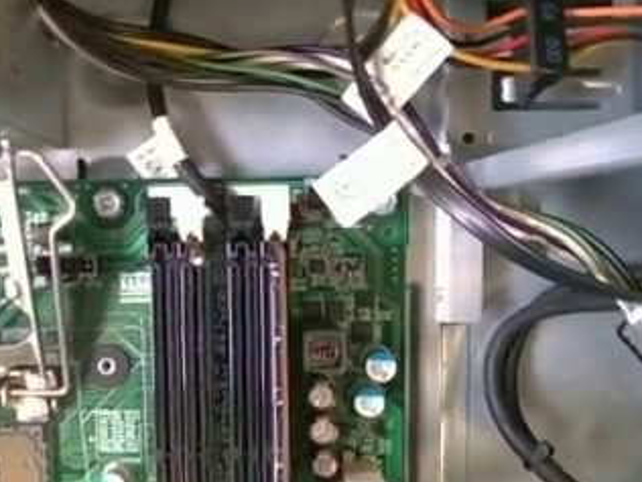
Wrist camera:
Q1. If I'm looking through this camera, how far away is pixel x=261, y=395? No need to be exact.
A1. Depth: 21 cm.

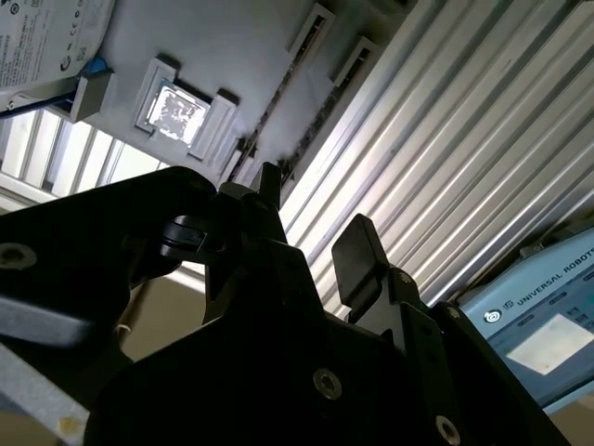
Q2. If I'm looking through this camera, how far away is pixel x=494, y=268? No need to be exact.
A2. Depth: 37 cm.

